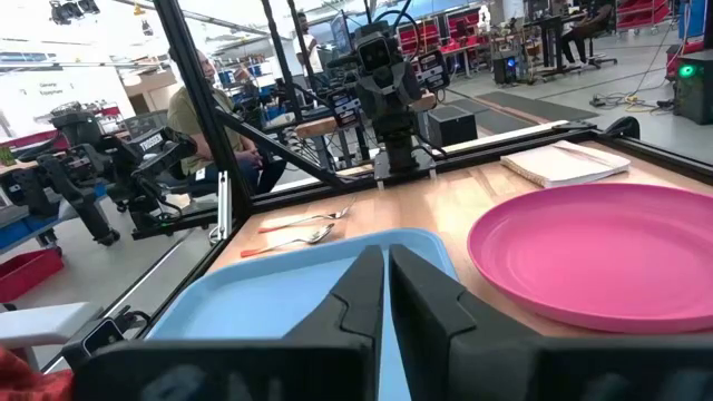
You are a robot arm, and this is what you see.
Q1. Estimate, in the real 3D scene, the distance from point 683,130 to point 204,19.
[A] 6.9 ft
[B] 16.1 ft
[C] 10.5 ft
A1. B

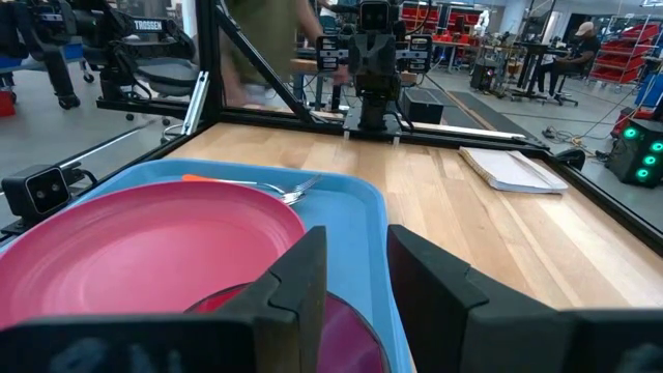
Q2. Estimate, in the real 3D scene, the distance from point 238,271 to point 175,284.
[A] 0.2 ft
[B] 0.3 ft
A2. A

